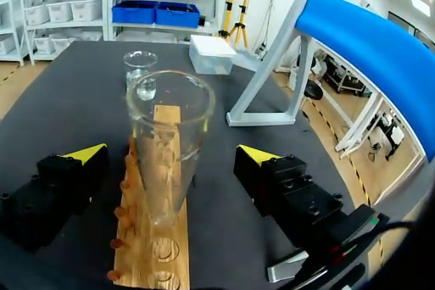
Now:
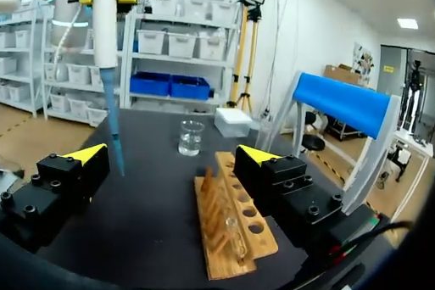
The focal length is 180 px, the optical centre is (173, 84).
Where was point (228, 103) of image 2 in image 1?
[220, 33]
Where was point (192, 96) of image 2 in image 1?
[179, 23]
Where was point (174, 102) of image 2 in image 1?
[161, 30]
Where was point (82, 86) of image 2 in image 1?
[64, 24]
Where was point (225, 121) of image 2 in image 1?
[199, 52]
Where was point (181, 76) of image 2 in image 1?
[170, 3]
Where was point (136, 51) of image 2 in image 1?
out of view
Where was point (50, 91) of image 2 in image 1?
[34, 35]
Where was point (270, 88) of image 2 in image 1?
[268, 21]
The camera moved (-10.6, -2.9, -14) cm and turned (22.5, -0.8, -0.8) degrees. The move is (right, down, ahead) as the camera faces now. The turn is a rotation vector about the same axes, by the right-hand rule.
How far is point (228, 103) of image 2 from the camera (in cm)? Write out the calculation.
Match in image 1: (220, 33)
Lens distortion: small
Corrected for the turn = (220, 33) rotated by (-22.5, 0.8, 0.8) degrees = (221, 106)
Shift in x = 221 − 228 = -7 px, too small to triangulate
Depth ≈ 185.7 cm
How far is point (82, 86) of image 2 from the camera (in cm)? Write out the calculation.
Match in image 1: (64, 24)
Lens distortion: too large to triangulate
Depth ≈ 191.3 cm
